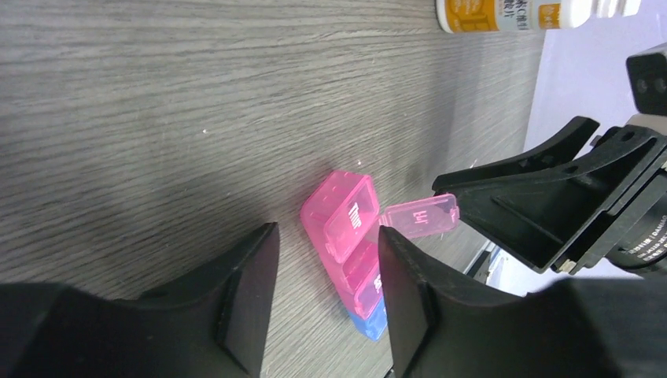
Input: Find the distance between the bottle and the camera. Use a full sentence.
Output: The range from the camera to the bottle is 21.8 cm.
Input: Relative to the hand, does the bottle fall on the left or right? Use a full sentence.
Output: With respect to the fingers, the bottle is located on the right.
